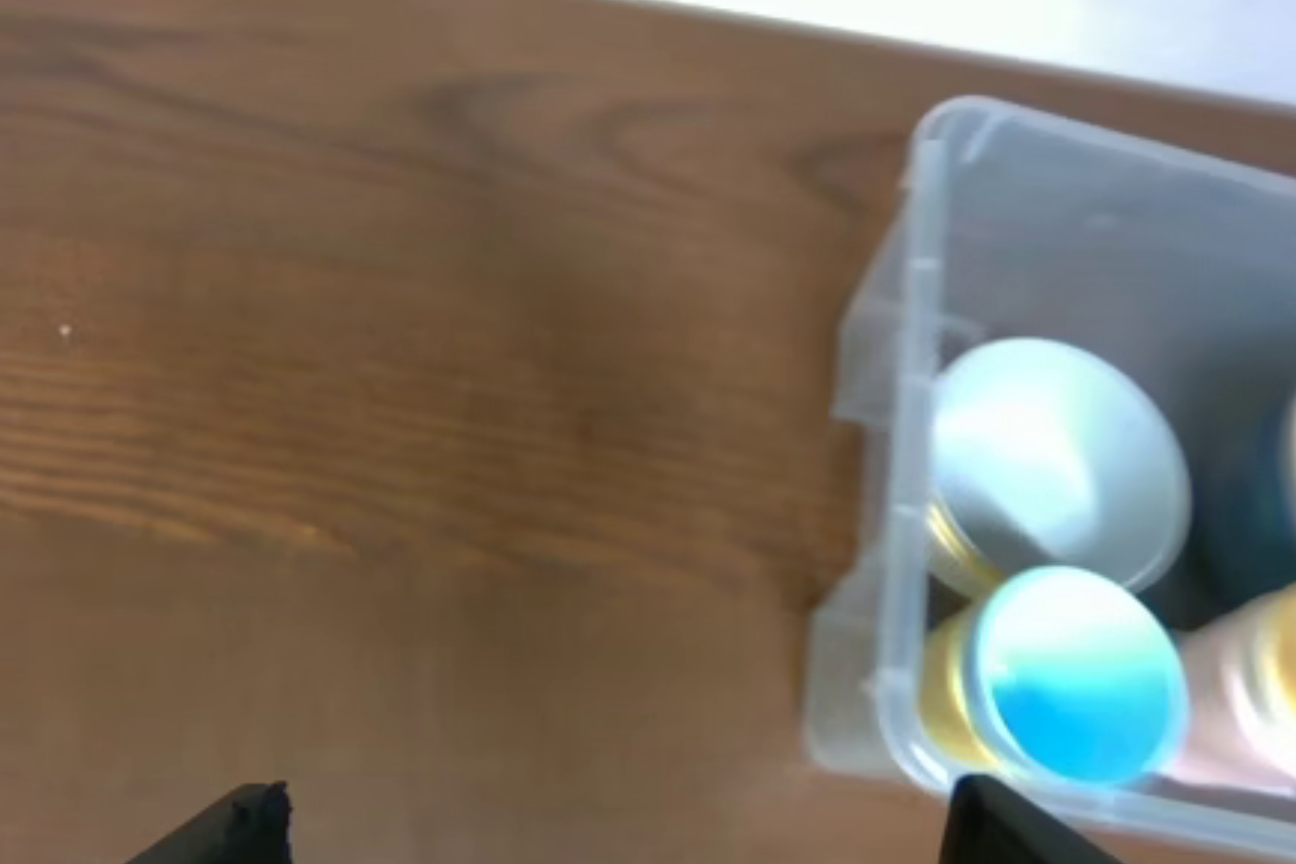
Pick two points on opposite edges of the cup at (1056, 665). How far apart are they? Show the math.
Actual size ≈ 7.6 cm
Edge pixels: (1042, 780), (1069, 570)
Size in pixels = √((1069 − 1042)² + (780 − 570)²) = 212 px
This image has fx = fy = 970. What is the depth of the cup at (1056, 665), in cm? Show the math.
Distance = focal length × actual size ÷ size in pixels = 970 × 7.6 ÷ 212 = 34.8 cm
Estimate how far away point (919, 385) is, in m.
0.346
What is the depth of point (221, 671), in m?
0.407
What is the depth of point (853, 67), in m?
0.580
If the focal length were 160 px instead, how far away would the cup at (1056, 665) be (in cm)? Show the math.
Distance = focal length × actual size ÷ size in pixels = 160 × 7.6 ÷ 212 = 5.7 cm
